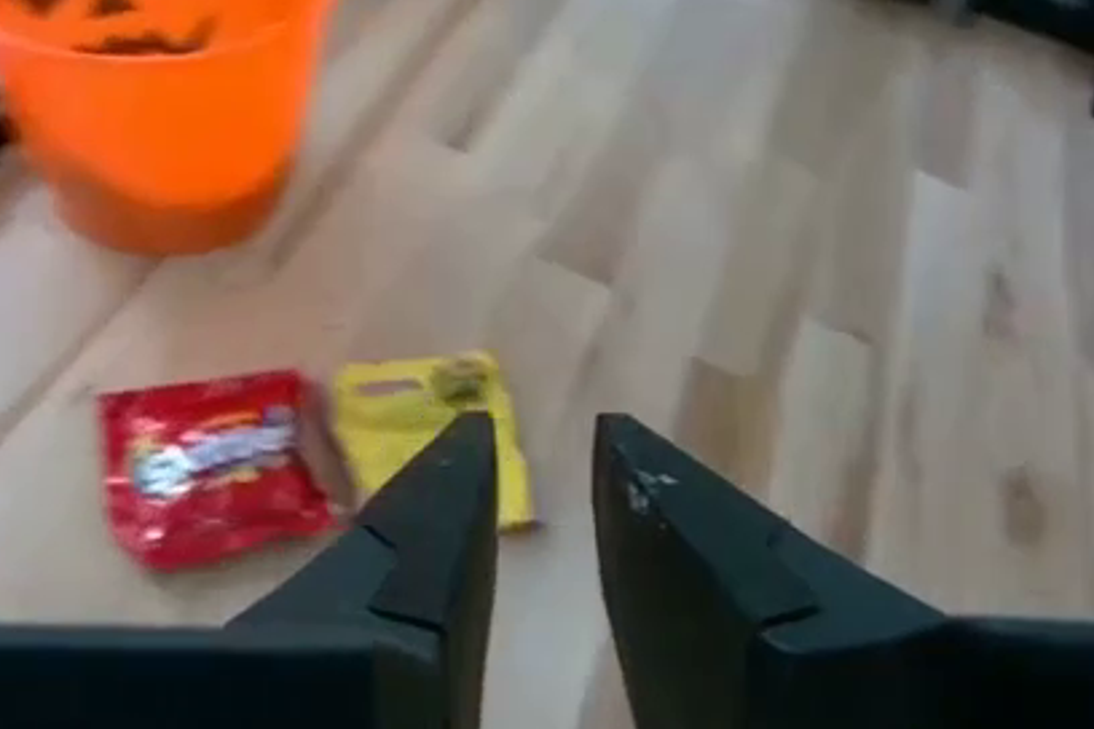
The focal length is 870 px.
Prompt: If this photo were mirrored by mistake, on which side of the yellow packet seen at (398, 398) would the red candy packet seen at (213, 491) appear, right or left?
Response: right

Prompt: Sweeping across the image from its left edge, which of the yellow packet seen at (398, 398) or the red candy packet seen at (213, 491) would the gripper draw level with first?
Response: the red candy packet

